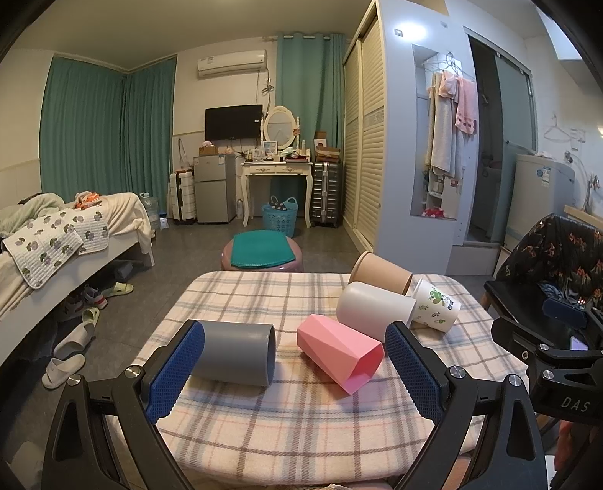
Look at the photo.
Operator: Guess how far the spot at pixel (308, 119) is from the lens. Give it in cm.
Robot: Looks like 254.8 cm.
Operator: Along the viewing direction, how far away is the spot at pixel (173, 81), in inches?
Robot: I'd say 92.1 in.
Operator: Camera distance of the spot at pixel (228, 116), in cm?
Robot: Approximately 250.5 cm.
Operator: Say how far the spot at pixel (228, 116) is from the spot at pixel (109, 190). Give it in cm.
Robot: roughly 198.1 cm
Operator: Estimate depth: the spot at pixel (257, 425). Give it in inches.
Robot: 7.1 in from the camera.
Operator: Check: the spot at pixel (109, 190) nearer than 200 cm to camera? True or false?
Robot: False
